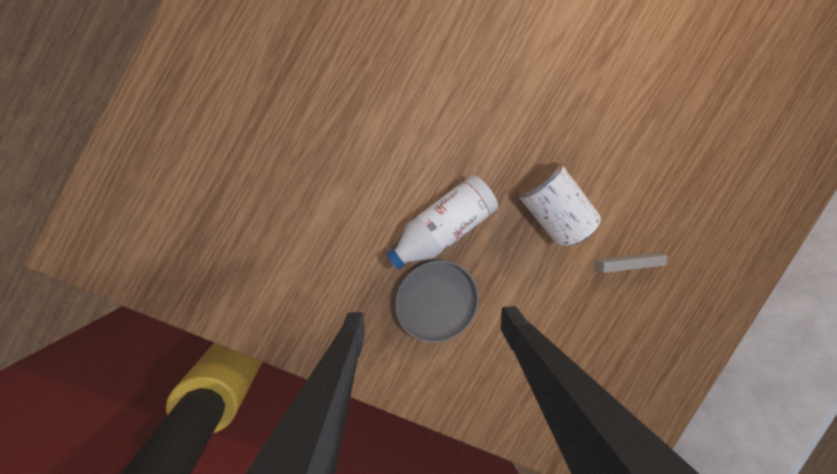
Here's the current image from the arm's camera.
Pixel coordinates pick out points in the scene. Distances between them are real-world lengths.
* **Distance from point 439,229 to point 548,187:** 6 inches
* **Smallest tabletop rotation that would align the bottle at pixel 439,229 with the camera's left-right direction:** 36°
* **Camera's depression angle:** 76°
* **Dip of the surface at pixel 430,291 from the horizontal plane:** 0°
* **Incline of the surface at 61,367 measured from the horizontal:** 90°
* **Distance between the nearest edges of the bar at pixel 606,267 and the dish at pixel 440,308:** 9 inches
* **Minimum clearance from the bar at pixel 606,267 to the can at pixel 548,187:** 3 inches
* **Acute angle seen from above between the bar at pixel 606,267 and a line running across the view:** 3°
